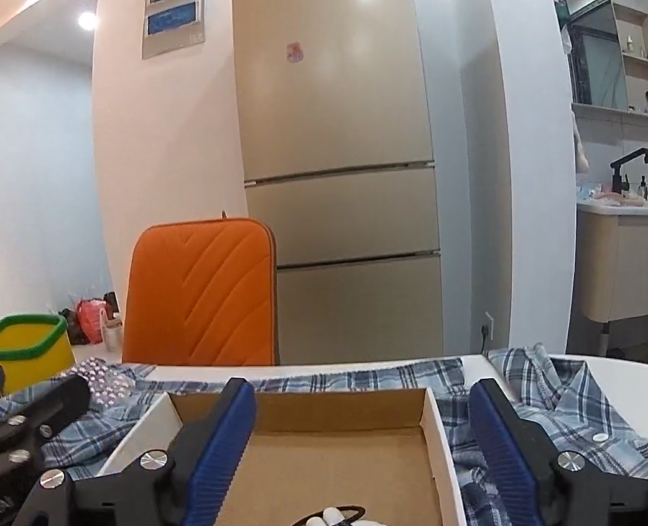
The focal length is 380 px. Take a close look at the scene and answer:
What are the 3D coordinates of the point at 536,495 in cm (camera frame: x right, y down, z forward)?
(4.3, 4.8, 5.9)

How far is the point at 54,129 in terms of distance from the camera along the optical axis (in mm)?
2479

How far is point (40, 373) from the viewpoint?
1.165ft

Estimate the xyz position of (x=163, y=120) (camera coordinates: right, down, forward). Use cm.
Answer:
(-72.1, -63.3, 150.6)

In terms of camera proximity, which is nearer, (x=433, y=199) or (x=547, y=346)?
(x=433, y=199)

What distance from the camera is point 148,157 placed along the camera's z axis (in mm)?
1548

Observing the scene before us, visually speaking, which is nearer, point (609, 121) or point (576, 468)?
point (576, 468)

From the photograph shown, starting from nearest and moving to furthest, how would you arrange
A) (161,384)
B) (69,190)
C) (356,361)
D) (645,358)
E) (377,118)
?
1. (161,384)
2. (377,118)
3. (356,361)
4. (645,358)
5. (69,190)

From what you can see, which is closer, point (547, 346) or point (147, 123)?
point (547, 346)

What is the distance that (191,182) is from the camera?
155.8cm

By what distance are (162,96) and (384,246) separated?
122.3cm

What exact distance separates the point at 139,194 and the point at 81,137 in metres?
1.98

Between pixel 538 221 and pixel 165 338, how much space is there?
1.06 metres

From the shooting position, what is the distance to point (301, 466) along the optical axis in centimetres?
27.0

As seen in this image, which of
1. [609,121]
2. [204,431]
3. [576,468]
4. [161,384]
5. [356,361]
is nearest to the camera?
[576,468]

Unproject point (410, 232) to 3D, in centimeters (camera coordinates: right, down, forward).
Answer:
(23.3, -8.4, 102.0)

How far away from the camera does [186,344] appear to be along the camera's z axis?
1.867 ft

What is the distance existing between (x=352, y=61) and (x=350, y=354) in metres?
0.84

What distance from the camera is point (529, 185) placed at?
3.354ft

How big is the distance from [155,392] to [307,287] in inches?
27.69

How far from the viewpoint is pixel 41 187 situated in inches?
95.00

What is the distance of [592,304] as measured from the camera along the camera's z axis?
112.5 centimetres

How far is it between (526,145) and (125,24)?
1833 millimetres
